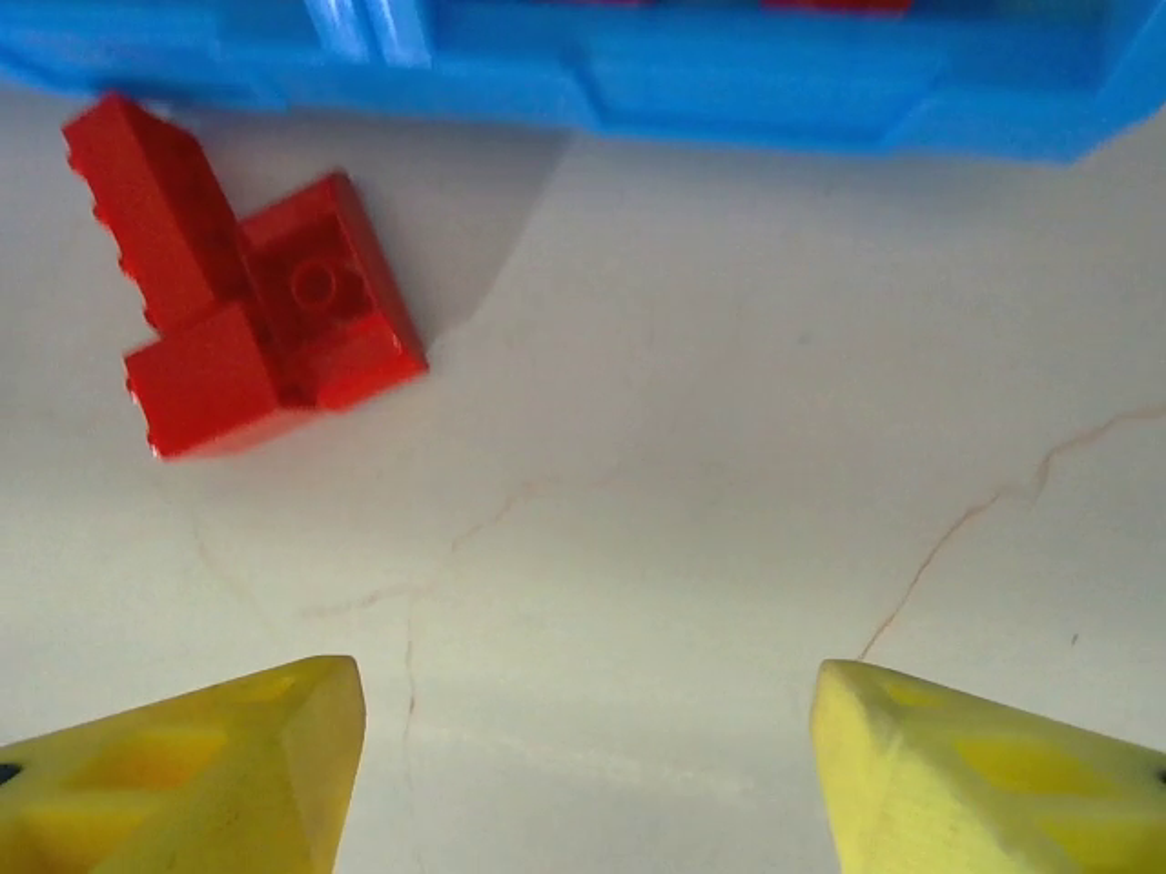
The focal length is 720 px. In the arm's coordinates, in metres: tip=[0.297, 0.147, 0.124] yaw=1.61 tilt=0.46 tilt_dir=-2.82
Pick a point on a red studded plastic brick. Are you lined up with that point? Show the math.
Red studded plastic brick: pixel (277, 310)
Going straight down, the gripper lands at: (641, 546)
Offset right in the image: about -0.097 m
Offset up in the image: about 0.066 m
Image right, in the arm's axes = (cos(yaw), sin(yaw)) = (cos(1.61), sin(1.61)) = (-0.039, 0.999)
Image up, in the arm's axes = (-sin(yaw), cos(yaw)) = (-0.999, -0.039)
Move = offset right * image right + offset up * image up = -0.097 * (-0.039, 0.999) + 0.066 * (-0.999, -0.039) = (-0.062, -0.099) m
New position = tip + move = (0.297, 0.147) + (-0.062, -0.099) = (0.235, 0.048) m
Length of the move = sqrt((-0.062)^2 + (-0.099)^2) = 0.117 m
Lined up (within 0.02 m)? 0.117 >= 0.02, so no
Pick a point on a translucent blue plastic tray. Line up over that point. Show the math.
Translucent blue plastic tray: pixel (990, 77)
Going straight down, the gripper lands at: (641, 546)
Offset right in the image: about 0.071 m
Offset up in the image: about 0.103 m
Image right, in the arm's axes = (cos(yaw), sin(yaw)) = (cos(1.61), sin(1.61)) = (-0.039, 0.999)
Image up, in the arm's axes = (-sin(yaw), cos(yaw)) = (-0.999, -0.039)
Move = offset right * image right + offset up * image up = 0.071 * (-0.039, 0.999) + 0.103 * (-0.999, -0.039) = (-0.106, 0.067) m
New position = tip + move = (0.297, 0.147) + (-0.106, 0.067) = (0.191, 0.214) m
Length of the move = sqrt((-0.106)^2 + 0.067^2) = 0.125 m
Lined up before moving (within 0.02 m)? 0.125 >= 0.02, so no
